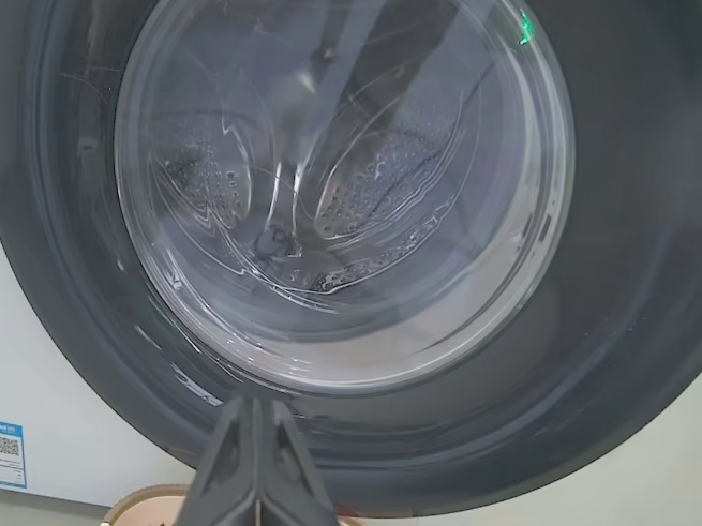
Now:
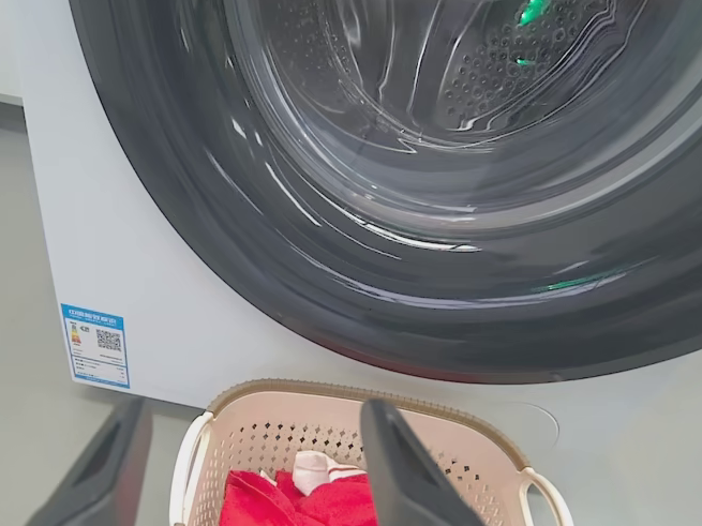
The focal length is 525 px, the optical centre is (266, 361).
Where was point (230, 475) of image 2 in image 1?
out of view
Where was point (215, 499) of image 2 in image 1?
out of view
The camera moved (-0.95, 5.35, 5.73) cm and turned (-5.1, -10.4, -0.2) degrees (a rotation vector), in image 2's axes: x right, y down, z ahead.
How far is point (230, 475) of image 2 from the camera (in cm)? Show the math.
Match in image 1: out of view, so can't triangulate
Depth by eye ≈ 44.3 cm
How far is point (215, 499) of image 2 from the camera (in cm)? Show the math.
Match in image 1: out of view, so can't triangulate
Depth by eye ≈ 42.1 cm
